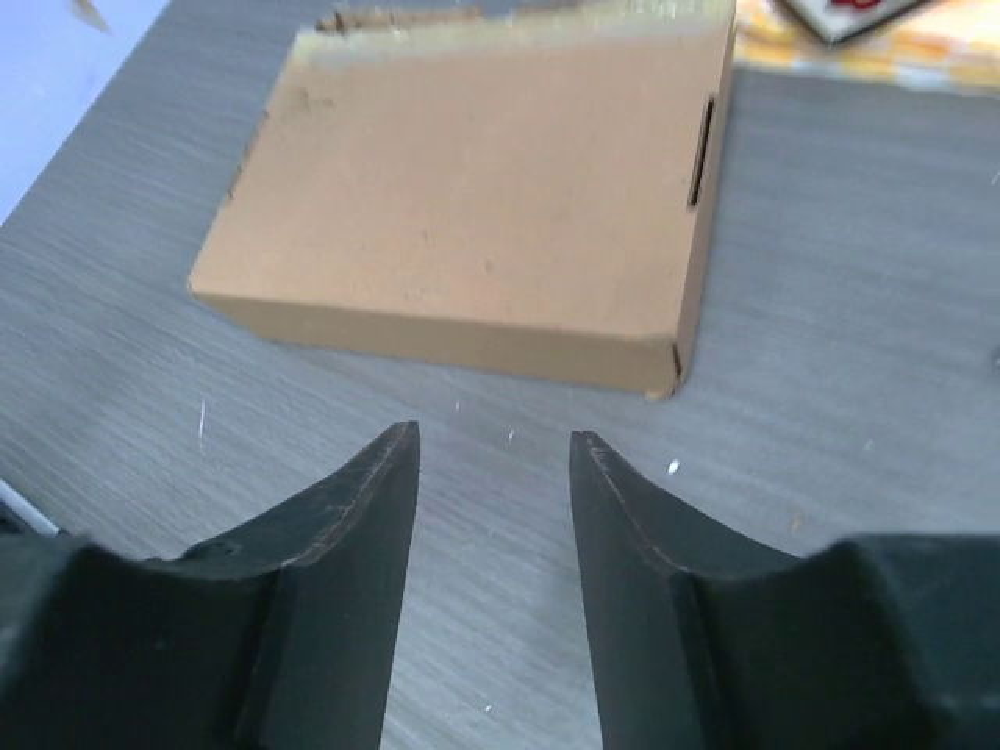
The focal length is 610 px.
To line the gripper up with the box at (474, 191), it needs to move 0.5 in left.
Relative to the gripper, the yellow-checked cloth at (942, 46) is on the right.
Judging by eye, the yellow-checked cloth is 11.7 in from the camera.
